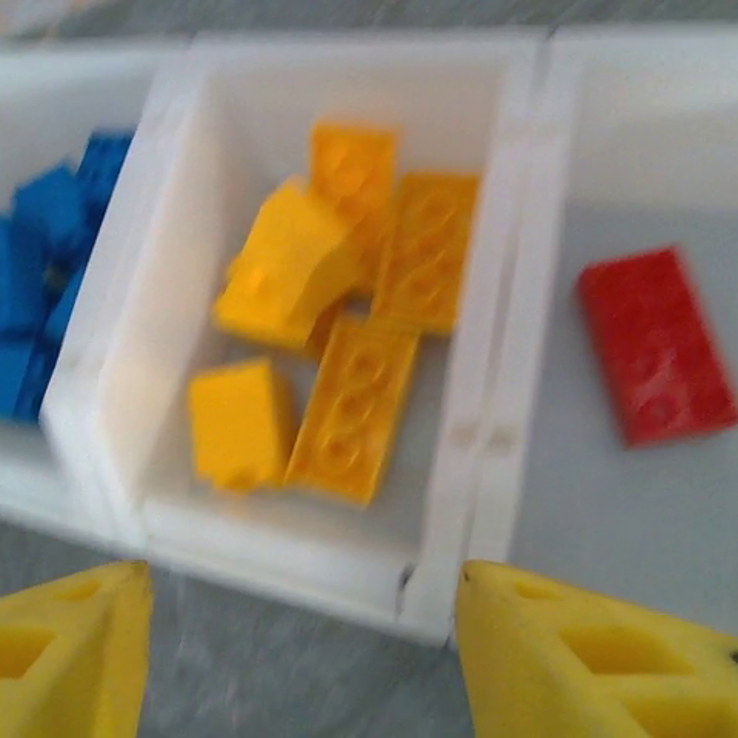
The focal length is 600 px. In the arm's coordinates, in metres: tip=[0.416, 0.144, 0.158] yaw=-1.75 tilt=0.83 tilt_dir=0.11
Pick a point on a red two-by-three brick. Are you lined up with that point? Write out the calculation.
Red two-by-three brick: at (671, 388)
Where the gripper would land if it went straight down: (397, 581)
Error right in the image ≈ 0.088 m
Error up in the image ≈ 0.059 m
Image right, in the arm's axes = (cos(yaw), sin(yaw)) = (cos(-1.75), sin(-1.75)) = (-0.178, -0.984)
Image up, in the arm's axes = (-sin(yaw), cos(yaw)) = (0.984, -0.178)
Move = error right * image right + error up * image up = 0.088 * (-0.178, -0.984) + 0.059 * (0.984, -0.178) = (0.042, -0.097) m
New position = tip + move = (0.416, 0.144) + (0.042, -0.097) = (0.458, 0.047) m
Distance to move = sqrt(0.042^2 + (-0.097)^2) = 0.106 m
Lined up (within 0.02 m)? 0.106 >= 0.02, so no
